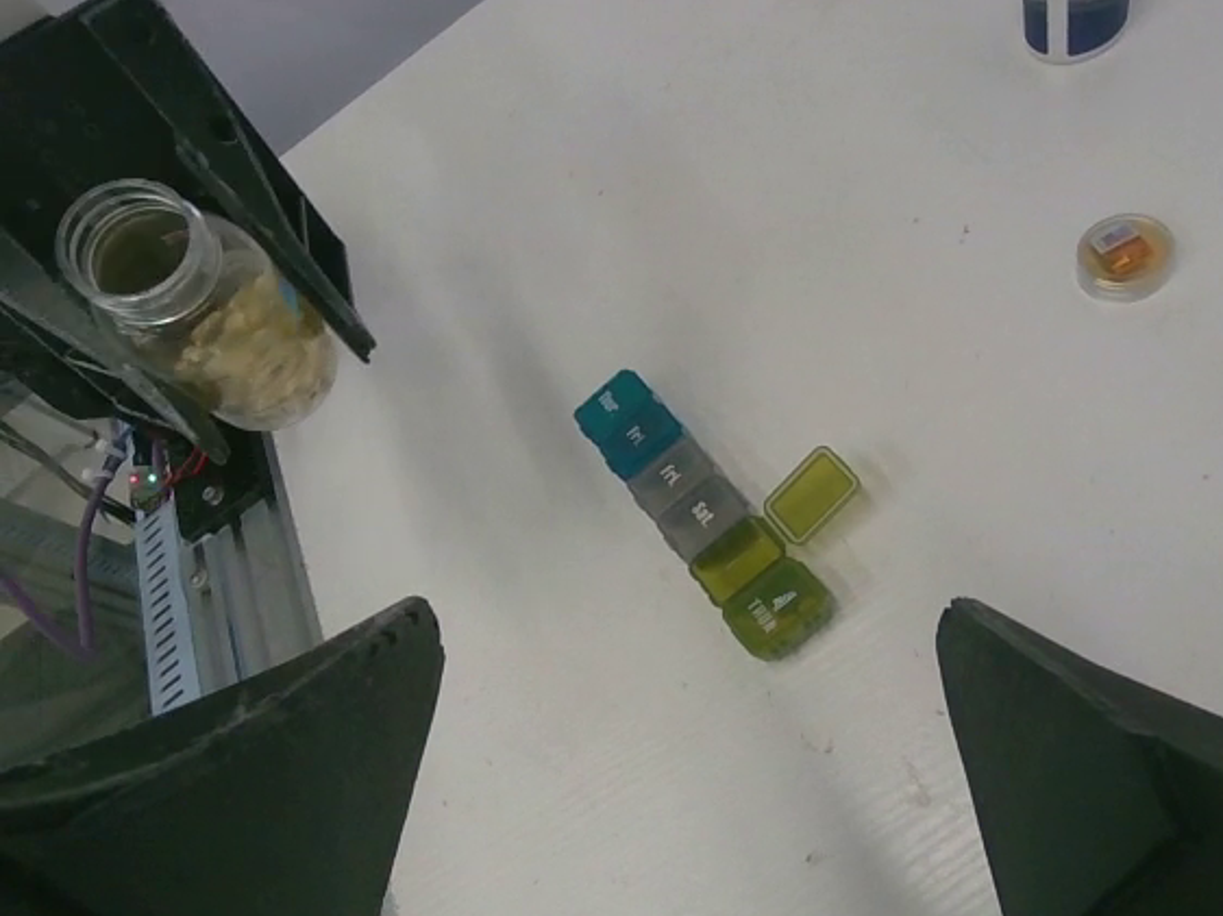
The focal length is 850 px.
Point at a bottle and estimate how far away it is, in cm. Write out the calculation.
Position in the image: (181, 279)
Edge pixels: (89, 192), (309, 412)
Size in pixels = √((309 − 89)² + (412 − 192)²) = 311 px
True size ≈ 8.6 cm
Distance = focal length × true size / size in pixels = 850 × 8.6 / 311 = 23.5 cm
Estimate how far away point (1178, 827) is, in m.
0.077
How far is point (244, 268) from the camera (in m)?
0.241
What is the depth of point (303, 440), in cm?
54.9
